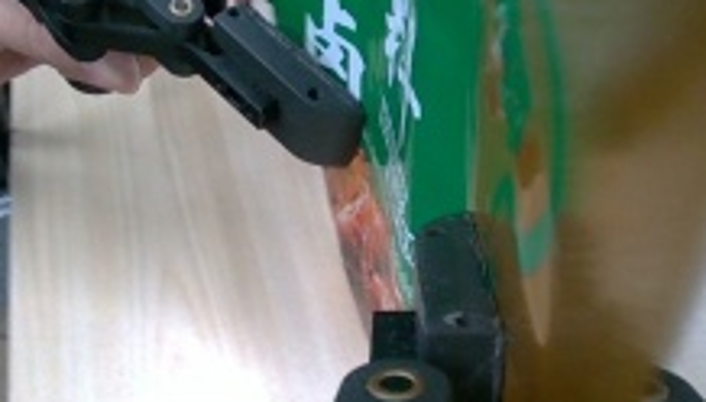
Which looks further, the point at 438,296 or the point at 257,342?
the point at 257,342

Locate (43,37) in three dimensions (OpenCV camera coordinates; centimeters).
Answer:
(-8.8, -4.7, 20.8)

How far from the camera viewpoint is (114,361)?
27.2 cm

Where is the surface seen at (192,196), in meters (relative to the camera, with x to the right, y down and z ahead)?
(-0.069, -0.002, 0.312)

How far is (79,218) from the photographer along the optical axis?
324 mm

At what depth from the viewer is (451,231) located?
0.345ft

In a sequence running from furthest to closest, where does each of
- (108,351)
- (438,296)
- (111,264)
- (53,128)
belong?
(53,128) → (111,264) → (108,351) → (438,296)

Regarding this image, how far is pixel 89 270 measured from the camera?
304 millimetres

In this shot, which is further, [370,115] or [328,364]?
[328,364]

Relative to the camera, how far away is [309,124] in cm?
16.3

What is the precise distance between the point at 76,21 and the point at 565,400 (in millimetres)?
142

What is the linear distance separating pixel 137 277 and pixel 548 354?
0.245m

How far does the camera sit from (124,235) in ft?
1.016

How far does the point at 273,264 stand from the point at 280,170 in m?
0.048

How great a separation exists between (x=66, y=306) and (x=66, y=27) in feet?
0.519

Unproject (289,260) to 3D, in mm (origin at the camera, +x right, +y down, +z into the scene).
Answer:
(-24, 23, 276)

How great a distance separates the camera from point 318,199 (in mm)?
290

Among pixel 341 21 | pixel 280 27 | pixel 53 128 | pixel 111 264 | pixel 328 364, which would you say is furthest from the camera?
pixel 53 128

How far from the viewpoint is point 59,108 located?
379 mm

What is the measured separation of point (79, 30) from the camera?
17.0 cm

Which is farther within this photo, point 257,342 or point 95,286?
point 95,286

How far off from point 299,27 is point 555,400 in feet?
0.399

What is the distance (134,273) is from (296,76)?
165 millimetres
